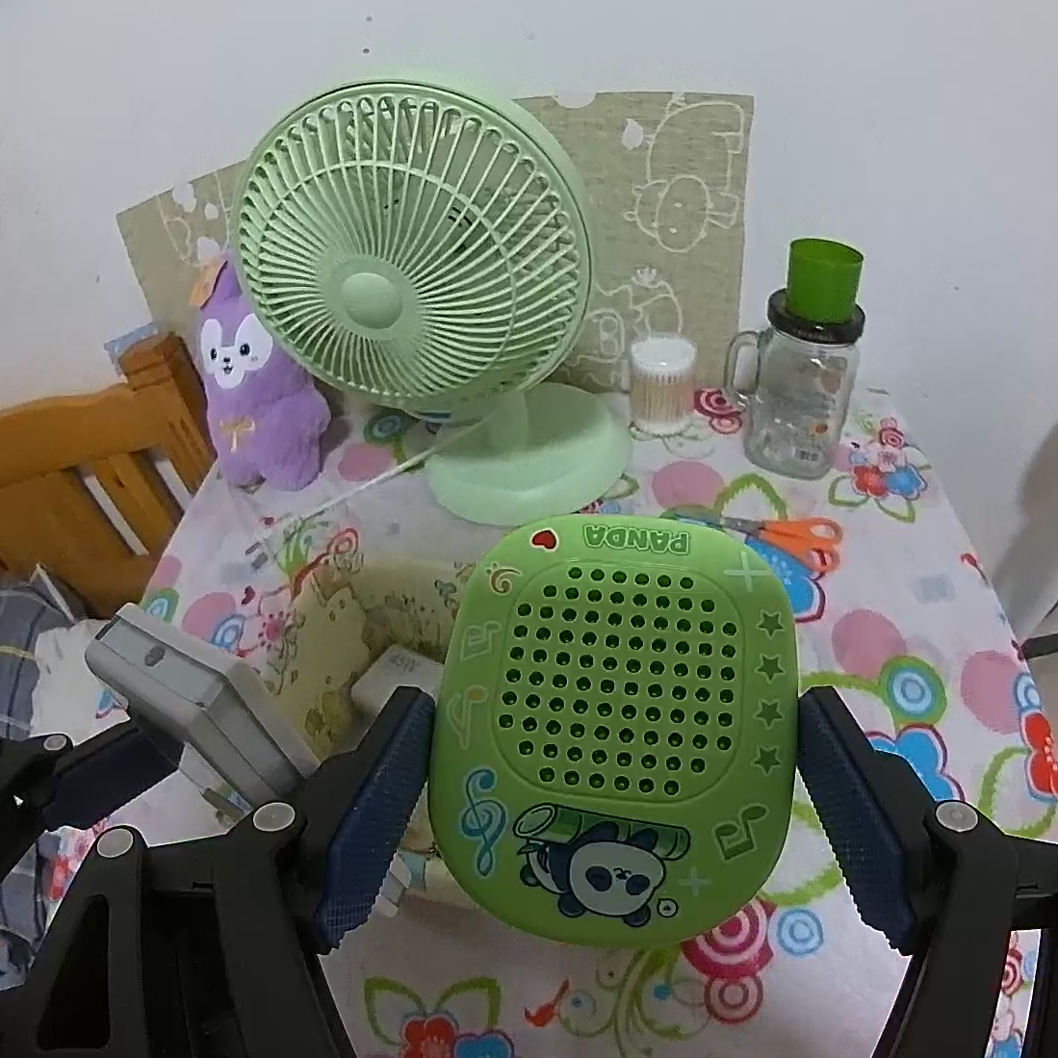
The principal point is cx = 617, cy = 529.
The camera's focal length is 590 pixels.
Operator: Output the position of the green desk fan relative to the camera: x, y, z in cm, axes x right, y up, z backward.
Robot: (-10.3, 12.1, -26.5)
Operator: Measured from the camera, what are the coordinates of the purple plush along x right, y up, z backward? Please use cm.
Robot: (-30.4, 12.6, -43.1)
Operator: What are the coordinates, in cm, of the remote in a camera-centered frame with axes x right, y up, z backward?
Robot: (-7.8, -2.6, -8.5)
